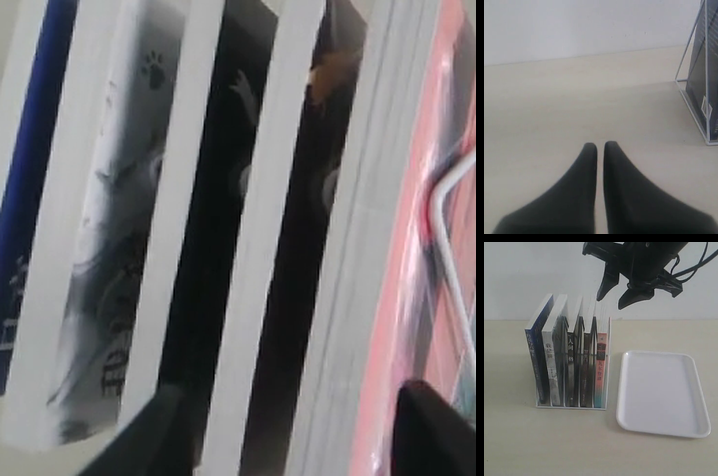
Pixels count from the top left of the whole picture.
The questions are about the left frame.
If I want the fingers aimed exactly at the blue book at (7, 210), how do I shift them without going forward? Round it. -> Left by 4 inches, up by 0 inches
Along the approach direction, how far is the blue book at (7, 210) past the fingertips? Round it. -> About 4 inches
